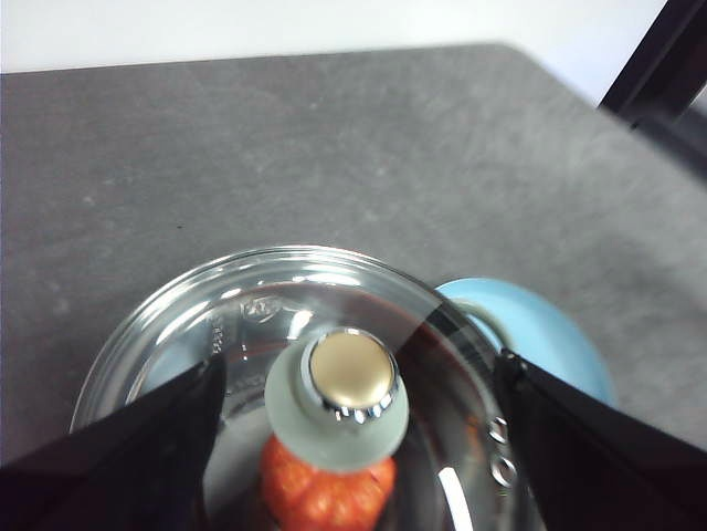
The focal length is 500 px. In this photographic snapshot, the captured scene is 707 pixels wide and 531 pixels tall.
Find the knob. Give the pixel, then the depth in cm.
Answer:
(339, 399), 21.7 cm

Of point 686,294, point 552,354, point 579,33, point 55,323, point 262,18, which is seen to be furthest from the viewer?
point 579,33

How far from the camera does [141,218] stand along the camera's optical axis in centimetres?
49.4

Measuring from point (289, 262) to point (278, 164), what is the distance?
29.4cm

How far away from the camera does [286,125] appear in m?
0.651

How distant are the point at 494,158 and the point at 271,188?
13.48 inches

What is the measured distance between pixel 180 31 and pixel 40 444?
51.9 cm

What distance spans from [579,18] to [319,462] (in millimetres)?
1177

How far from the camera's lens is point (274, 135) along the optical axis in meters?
0.631

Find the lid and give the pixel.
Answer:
(299,333)

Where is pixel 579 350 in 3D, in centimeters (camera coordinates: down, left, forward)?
(8.4, -21.9, 50.7)

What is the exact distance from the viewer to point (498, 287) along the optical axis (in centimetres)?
53.7

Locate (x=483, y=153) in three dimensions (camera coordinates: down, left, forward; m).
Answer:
(-0.164, -0.177, 0.731)

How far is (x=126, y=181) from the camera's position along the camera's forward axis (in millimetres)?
520

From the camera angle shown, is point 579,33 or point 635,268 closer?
point 635,268

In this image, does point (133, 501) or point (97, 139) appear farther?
point (97, 139)

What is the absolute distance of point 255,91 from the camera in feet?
2.236

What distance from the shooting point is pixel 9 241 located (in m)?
0.442

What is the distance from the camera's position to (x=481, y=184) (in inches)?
26.76
